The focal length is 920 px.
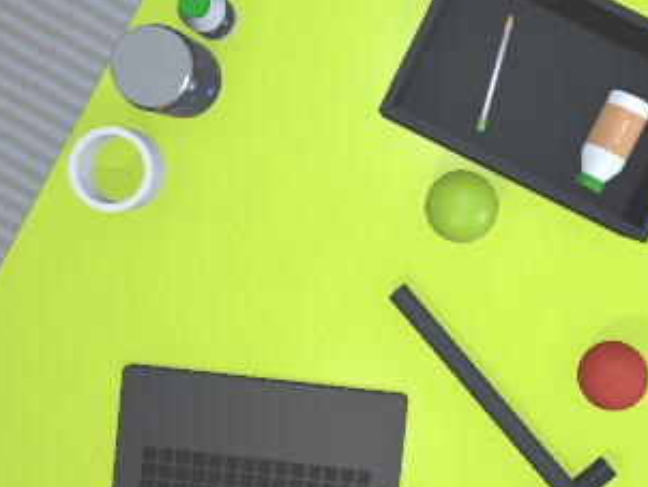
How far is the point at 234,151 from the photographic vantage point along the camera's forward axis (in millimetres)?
1055

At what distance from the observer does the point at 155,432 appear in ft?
3.533

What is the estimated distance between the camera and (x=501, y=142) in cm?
101.7

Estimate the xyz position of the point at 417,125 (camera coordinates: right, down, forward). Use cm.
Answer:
(9.4, -11.8, 91.1)

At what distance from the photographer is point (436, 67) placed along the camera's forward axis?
102.0cm

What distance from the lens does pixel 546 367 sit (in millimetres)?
1033

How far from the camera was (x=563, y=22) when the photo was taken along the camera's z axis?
1.000m

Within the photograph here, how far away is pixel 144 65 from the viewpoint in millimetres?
927

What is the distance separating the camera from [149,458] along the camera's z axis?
107.9cm

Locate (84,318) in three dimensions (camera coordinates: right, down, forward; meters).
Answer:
(-0.275, 0.086, 1.089)

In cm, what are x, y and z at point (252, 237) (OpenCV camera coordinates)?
(-8.1, -0.8, 106.0)

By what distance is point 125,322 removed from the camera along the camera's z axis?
1.084 metres
